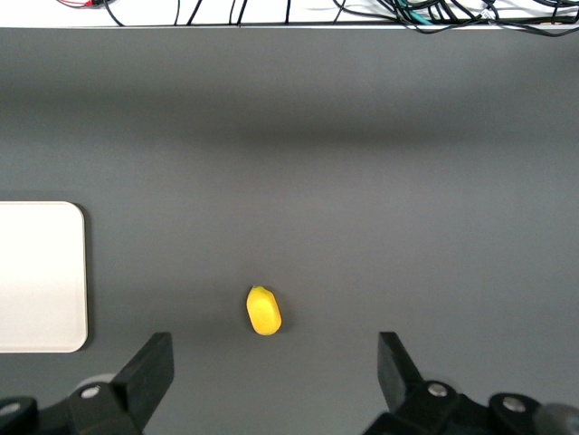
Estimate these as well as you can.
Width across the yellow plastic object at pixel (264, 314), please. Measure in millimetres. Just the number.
46
